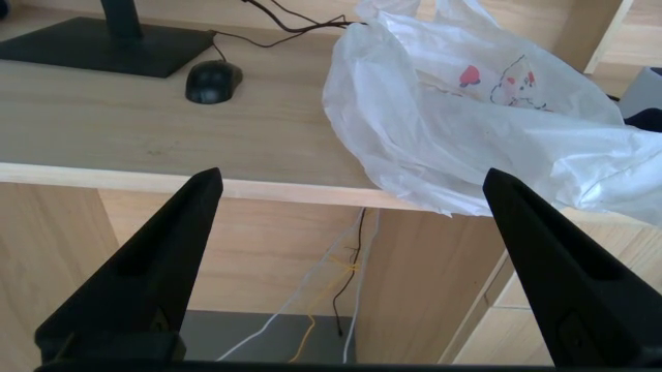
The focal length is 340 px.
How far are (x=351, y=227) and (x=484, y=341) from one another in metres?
0.503

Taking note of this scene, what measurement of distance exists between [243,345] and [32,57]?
911 millimetres

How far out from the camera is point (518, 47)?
368mm

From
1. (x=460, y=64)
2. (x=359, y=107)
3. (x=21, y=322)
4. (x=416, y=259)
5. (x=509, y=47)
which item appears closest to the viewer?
(x=359, y=107)

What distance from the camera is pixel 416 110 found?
228 millimetres

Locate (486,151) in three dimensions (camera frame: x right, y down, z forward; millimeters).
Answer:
(91, -23, 195)

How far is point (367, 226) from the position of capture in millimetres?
857

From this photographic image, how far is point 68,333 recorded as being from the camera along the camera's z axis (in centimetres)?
6.3

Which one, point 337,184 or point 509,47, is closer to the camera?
point 337,184

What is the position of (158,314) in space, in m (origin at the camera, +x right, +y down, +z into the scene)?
(-0.041, 0.029, 0.079)

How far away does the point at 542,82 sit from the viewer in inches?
12.94

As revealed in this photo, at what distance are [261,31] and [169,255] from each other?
631 millimetres

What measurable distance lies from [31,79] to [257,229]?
1.954 ft

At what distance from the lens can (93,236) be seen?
83.2 centimetres

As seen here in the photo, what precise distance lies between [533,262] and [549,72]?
30.2 centimetres

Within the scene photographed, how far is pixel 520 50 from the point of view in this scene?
0.364 m

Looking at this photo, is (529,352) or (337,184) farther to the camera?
(529,352)

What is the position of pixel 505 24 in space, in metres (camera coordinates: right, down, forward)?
(0.340, -0.325, 0.647)

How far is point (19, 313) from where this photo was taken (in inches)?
26.12

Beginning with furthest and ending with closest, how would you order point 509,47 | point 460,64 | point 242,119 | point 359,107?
point 460,64 > point 509,47 > point 242,119 > point 359,107

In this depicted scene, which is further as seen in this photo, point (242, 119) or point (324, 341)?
point (324, 341)

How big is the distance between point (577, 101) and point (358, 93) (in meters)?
0.201

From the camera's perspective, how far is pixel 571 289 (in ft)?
0.267
